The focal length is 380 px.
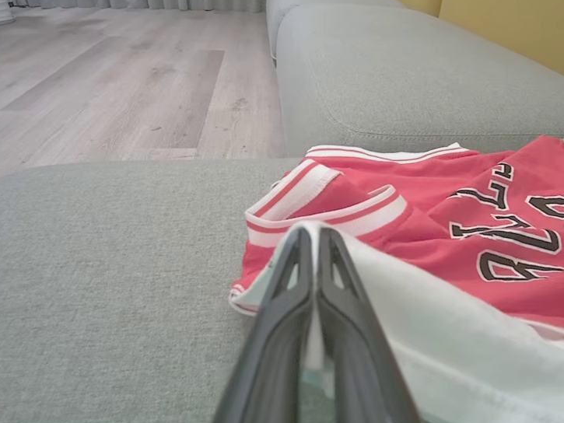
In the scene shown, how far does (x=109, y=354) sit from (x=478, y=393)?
162 millimetres

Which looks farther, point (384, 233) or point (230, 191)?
point (230, 191)

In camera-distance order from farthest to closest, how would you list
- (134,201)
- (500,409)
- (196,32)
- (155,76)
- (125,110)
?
(196,32)
(155,76)
(125,110)
(134,201)
(500,409)

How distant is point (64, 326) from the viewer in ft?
0.67

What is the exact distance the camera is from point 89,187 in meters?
0.33

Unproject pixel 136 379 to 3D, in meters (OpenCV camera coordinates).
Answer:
(-0.065, 0.076, 0.176)

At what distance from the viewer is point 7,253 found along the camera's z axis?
0.26 m

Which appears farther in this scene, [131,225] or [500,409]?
[131,225]

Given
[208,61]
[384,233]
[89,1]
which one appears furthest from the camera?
[89,1]

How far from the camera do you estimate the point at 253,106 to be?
145.0cm

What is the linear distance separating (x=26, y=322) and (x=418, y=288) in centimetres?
20.2

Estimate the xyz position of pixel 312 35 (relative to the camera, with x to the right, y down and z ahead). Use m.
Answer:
(0.076, -0.434, 0.931)

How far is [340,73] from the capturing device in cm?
66.6

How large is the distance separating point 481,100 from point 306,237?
0.57m

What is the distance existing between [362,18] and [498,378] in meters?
1.12

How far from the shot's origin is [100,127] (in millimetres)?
1284

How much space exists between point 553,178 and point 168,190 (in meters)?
0.33

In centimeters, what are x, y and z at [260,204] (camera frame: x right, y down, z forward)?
(-1.2, -0.4, 22.5)

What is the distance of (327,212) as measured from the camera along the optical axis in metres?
0.22

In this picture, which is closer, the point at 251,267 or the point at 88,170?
the point at 251,267

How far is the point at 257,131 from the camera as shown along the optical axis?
1.28 m

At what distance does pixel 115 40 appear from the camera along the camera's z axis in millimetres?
2246

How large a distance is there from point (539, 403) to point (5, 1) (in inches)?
132.16
